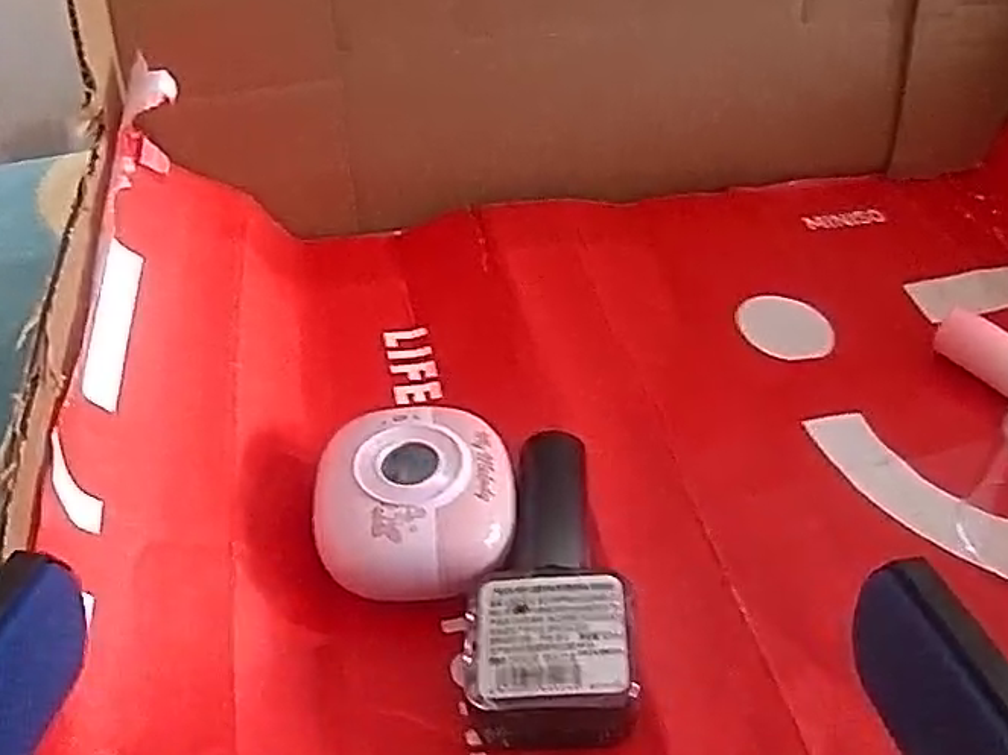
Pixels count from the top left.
**Is the dark polish bottle thinner than 0.02 meters in width?
A. Yes B. No**
B. No

**In terms of width, is the white round case at pixel (415, 506) larger than 0.03 meters?
A. No B. Yes**
B. Yes

**vertically in the picture, does the dark polish bottle go down or up to reach the white round case at pixel (415, 506)?
A. up B. down**
A. up

